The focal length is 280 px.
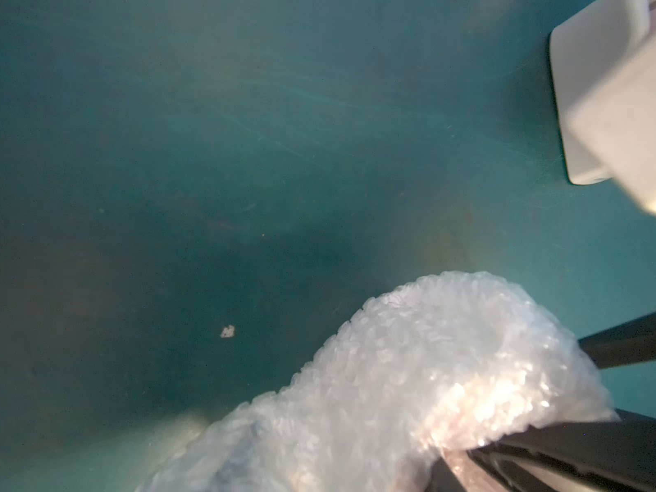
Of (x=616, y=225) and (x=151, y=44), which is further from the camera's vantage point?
(x=616, y=225)

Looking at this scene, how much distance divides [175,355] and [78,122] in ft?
0.333

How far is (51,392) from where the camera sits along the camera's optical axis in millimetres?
113

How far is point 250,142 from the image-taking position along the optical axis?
0.458ft

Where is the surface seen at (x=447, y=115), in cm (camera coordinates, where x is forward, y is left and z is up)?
(17.8, -7.8, 7.9)

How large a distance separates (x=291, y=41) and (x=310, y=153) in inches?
2.16

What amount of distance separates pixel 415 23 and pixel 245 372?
214mm

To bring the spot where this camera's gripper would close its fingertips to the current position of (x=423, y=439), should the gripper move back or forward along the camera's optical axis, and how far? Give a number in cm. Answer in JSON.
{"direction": "back", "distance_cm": 1.9}

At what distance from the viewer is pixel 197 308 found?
0.427ft

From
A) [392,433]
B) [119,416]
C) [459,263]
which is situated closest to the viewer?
[392,433]

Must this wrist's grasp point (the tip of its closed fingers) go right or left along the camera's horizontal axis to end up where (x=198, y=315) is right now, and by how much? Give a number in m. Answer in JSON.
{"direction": "left", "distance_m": 0.063}

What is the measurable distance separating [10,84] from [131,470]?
6.13 inches

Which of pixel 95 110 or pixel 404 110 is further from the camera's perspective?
pixel 404 110

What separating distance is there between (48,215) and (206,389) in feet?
0.311

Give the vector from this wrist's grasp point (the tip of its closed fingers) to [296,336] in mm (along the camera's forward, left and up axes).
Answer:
(50, 19, 8)

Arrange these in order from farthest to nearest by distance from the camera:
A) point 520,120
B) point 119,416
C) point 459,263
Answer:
point 520,120
point 459,263
point 119,416

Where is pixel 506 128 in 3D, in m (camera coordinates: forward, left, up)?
(0.195, -0.128, 0.079)

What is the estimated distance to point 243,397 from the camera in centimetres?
13.5

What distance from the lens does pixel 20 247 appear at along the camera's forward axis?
11.1 cm

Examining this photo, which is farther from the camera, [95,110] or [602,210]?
[602,210]

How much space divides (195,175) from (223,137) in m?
0.022

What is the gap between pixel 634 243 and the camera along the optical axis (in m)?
0.241

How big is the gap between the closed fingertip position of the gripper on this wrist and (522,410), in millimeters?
60

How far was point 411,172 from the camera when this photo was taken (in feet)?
0.552

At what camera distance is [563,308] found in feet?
0.685

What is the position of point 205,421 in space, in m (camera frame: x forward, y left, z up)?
(0.130, 0.057, -0.077)

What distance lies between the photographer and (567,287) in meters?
0.211
